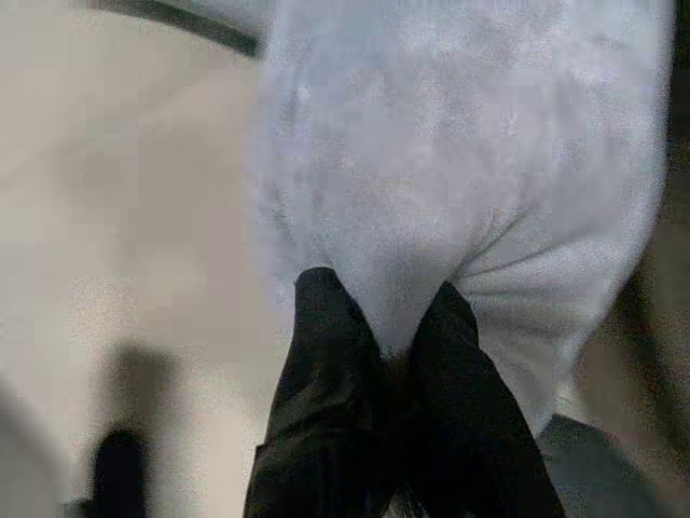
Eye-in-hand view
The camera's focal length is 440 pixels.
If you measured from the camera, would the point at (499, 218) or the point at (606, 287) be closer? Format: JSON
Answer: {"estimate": "point at (499, 218)"}
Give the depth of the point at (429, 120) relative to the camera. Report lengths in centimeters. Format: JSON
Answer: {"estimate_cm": 8.0}
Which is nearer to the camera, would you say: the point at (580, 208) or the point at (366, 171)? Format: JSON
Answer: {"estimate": "point at (366, 171)"}
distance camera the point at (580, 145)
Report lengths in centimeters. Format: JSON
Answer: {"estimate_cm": 9.5}
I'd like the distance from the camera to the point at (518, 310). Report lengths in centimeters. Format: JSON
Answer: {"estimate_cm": 10.3}
